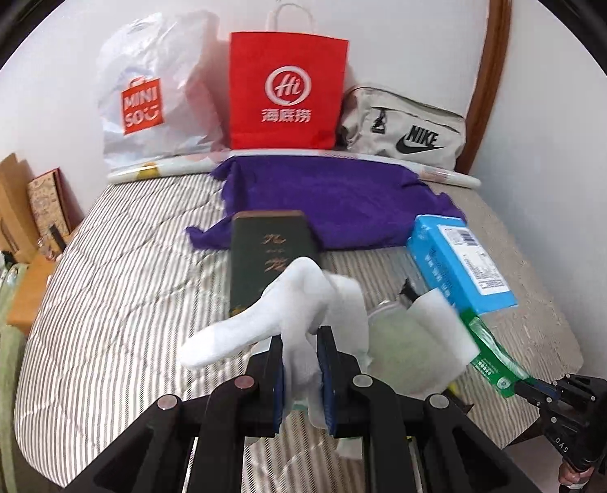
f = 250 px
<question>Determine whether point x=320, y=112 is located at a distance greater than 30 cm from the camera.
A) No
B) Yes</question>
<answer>B)</answer>
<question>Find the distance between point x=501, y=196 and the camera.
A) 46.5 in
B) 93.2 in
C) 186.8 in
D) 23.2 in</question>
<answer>D)</answer>
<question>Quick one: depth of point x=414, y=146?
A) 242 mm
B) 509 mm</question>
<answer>B)</answer>
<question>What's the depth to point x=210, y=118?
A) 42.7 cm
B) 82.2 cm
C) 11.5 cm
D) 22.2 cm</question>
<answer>A)</answer>
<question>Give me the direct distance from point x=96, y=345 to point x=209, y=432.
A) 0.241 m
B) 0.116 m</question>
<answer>A)</answer>
